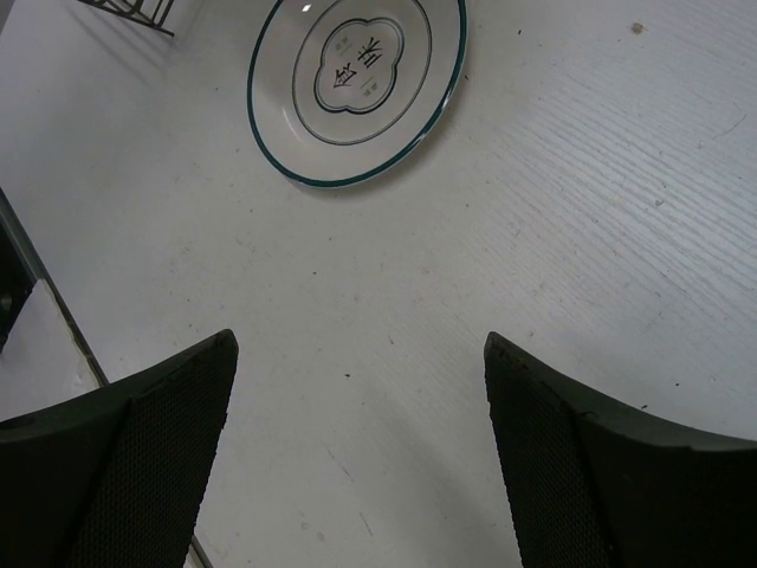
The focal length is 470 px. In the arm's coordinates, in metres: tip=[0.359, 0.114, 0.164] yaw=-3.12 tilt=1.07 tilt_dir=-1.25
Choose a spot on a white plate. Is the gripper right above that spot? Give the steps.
White plate: pixel (353, 77)
Spot straight below the gripper: (484, 343)
Error right in the image ≈ -0.091 m
Error up in the image ≈ 0.192 m
Image right, in the arm's axes = (cos(yaw), sin(yaw)) = (cos(-3.12), sin(-3.12)) = (-1.000, -0.022)
Image up, in the arm's axes = (-sin(yaw), cos(yaw)) = (0.022, -1.000)
Move = error right × image right + error up × image up = -0.091 × (-1.000, -0.022) + 0.192 × (0.022, -1.000) = (0.095, -0.190) m
Goal = tip + move = (0.359, 0.114) + (0.095, -0.190) = (0.454, -0.076) m
Distance to move = √(0.095² + (-0.190)²) = 0.212 m
Lined up (within 0.02 m)? 0.212 ≥ 0.02, so no
